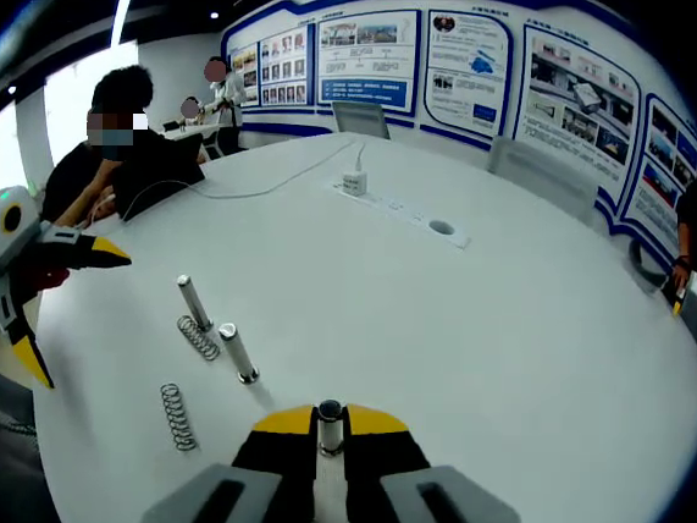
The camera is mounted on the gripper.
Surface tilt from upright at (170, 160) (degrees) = 21
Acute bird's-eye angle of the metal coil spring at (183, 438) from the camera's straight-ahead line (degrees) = 39
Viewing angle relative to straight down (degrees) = 53
